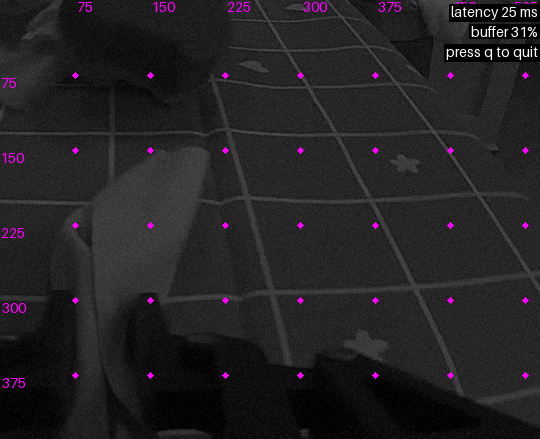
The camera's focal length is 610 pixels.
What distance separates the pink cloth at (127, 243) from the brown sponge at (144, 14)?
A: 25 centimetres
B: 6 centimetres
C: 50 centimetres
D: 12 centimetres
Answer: D
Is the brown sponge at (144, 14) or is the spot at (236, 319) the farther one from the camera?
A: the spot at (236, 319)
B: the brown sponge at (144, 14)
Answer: B
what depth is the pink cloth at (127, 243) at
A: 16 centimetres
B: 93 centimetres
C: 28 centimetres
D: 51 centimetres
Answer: A
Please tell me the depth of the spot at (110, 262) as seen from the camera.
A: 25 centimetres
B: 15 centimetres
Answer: B
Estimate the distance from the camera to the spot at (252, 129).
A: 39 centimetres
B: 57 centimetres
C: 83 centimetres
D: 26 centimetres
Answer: D
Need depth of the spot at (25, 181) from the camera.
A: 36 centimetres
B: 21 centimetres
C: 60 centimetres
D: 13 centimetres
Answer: B
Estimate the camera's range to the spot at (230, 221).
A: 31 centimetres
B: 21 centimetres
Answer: B
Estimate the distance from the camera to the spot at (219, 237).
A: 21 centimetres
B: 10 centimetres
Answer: A
